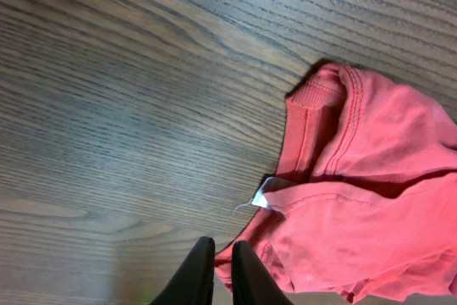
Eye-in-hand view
To grasp the small white tag at column 273, row 183, the jaws have to slide right.
The left-right offset of the red cloth at column 368, row 232 with respect to the end effector is 13.0 cm right.
